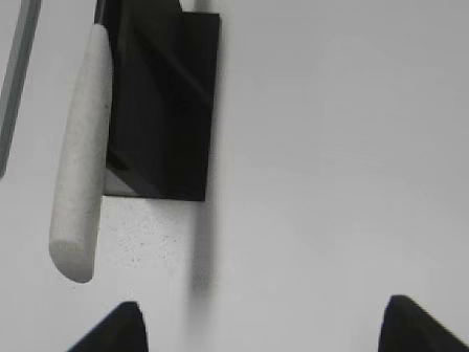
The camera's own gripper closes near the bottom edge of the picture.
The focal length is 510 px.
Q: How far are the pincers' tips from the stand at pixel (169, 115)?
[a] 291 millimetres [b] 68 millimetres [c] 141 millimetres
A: [a]
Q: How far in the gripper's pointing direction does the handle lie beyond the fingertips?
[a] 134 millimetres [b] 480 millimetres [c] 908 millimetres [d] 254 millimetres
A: [a]
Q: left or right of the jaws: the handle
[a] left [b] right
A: [a]
